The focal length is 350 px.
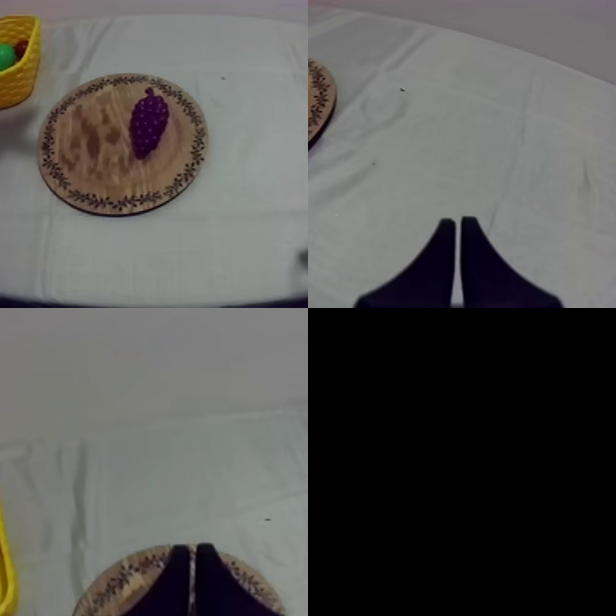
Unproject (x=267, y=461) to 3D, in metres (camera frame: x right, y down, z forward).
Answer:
(0.235, -0.002, 0.700)

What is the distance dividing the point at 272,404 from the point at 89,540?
0.524m

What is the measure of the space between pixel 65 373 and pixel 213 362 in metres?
0.280

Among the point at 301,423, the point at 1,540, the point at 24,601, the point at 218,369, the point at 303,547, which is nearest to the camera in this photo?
the point at 1,540

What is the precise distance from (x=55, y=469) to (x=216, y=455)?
31.5 centimetres

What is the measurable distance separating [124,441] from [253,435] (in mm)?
277

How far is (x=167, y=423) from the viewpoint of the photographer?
0.734 metres

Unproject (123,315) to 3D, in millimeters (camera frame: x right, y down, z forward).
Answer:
(-52, -231, 519)

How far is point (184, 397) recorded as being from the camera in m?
0.700

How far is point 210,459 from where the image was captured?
27.07 inches

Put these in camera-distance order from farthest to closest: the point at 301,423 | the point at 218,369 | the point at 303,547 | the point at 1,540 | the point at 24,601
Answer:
the point at 301,423 > the point at 218,369 > the point at 303,547 > the point at 24,601 > the point at 1,540

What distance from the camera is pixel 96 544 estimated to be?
0.555 metres

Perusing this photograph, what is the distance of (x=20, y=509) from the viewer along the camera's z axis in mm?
577

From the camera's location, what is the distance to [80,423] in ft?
2.179

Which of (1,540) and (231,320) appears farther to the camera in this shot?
(231,320)

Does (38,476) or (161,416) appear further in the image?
(161,416)

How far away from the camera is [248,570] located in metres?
0.538

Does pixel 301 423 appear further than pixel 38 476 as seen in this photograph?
Yes

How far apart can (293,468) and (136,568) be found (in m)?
0.388

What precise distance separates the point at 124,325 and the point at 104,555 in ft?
1.211

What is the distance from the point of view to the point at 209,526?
59.5 cm

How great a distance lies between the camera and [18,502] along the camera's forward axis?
58.4 centimetres

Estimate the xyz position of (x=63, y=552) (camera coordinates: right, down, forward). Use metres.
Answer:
(-0.148, 0.145, 0.540)
